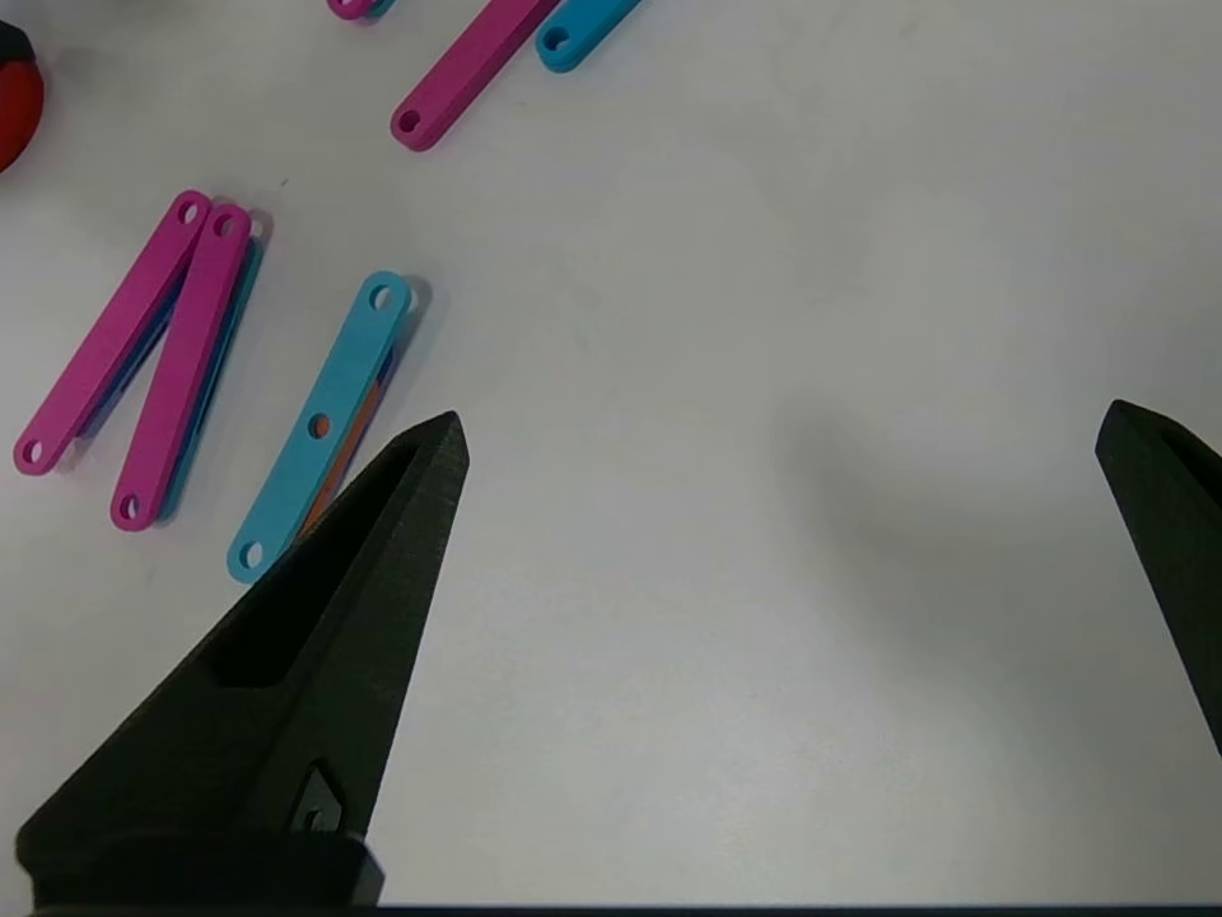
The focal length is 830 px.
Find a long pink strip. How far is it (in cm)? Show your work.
Pixel: (223, 240)
Edge pixels: (128, 531), (235, 205)
Size in the image = sqrt((235 - 128)^2 + (531 - 205)^2) = 343 px
True size: about 12.9 cm
Distance from the camera = focal length * true size / size in the image = 830 * 12.9 / 343 = 31.2 cm
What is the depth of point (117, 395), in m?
0.328
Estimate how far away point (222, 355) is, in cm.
31.8
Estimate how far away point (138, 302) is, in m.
0.319
